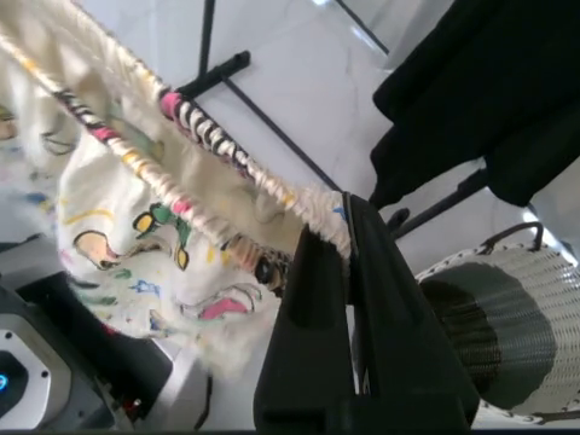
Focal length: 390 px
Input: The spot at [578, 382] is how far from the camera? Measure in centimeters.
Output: ~74 cm
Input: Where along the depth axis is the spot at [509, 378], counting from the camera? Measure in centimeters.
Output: ~91 cm
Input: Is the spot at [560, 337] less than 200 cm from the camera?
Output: yes
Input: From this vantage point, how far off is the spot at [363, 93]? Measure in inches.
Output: ~55 in
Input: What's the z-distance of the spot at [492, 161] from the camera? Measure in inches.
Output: ~19 in
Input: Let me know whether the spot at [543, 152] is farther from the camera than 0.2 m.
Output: yes
